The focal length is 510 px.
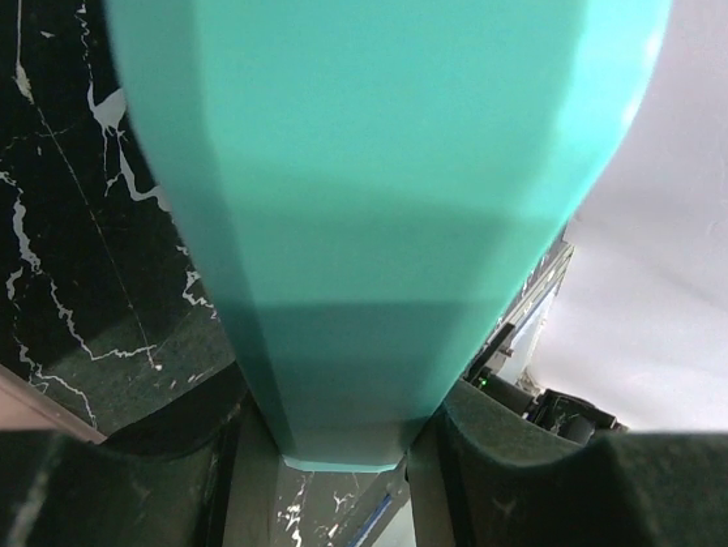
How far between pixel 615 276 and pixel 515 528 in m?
0.727

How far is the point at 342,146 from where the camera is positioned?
0.044 metres

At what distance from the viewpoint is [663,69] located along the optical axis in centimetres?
54.2

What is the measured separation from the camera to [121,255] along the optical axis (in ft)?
0.445

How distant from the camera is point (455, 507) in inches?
2.77

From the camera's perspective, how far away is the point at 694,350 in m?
0.688

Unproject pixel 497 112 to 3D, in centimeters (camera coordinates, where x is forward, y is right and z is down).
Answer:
(4.2, 1.1, -1.3)

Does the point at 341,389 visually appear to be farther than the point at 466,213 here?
Yes

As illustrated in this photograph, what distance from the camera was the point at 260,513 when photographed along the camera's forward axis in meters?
0.097

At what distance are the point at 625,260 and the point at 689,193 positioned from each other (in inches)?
4.70

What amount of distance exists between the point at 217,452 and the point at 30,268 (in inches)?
3.19

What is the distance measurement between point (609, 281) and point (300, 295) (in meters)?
0.739

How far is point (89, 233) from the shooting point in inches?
4.93

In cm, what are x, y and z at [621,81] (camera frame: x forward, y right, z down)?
(4.1, 2.0, -1.5)

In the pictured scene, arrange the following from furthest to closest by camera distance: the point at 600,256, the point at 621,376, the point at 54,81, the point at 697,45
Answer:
the point at 621,376, the point at 600,256, the point at 697,45, the point at 54,81

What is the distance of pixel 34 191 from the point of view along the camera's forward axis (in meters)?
0.110

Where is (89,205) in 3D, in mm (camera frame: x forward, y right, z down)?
(122, -67, -17)

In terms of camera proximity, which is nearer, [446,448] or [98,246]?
[446,448]

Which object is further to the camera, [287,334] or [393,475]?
[393,475]

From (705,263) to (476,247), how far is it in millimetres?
698

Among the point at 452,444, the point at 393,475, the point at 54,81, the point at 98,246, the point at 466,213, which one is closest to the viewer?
the point at 466,213

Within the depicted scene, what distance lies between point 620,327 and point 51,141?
0.774 m

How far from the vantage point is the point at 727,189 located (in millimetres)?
569
